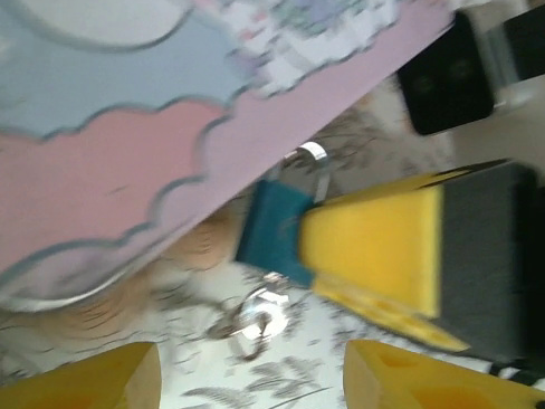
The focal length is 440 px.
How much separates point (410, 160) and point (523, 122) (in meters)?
0.104

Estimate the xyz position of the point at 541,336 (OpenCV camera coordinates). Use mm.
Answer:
(81, 40, 136)

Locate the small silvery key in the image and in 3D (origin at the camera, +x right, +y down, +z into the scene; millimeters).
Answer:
[258, 321], at (-5, 44, 163)

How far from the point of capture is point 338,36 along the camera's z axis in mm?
102

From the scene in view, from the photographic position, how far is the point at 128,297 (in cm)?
13.1

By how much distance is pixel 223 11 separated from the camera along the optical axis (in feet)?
0.260

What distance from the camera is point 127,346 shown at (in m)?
0.085

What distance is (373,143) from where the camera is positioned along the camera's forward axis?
0.245m

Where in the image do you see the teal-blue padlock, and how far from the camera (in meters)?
(275, 231), 0.125 meters

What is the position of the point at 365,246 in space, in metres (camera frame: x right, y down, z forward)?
(0.025, 0.011, 0.119)

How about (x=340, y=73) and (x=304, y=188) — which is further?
(x=304, y=188)

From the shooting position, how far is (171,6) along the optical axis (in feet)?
0.238

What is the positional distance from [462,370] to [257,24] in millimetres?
73

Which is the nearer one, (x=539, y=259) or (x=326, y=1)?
(x=326, y=1)

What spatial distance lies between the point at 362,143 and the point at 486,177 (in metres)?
0.113

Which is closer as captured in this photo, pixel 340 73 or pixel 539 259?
pixel 340 73

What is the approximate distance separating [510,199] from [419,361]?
0.075m

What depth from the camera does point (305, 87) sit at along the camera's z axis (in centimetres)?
9.0

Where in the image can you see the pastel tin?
(106, 100)

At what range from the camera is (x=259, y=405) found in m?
0.155
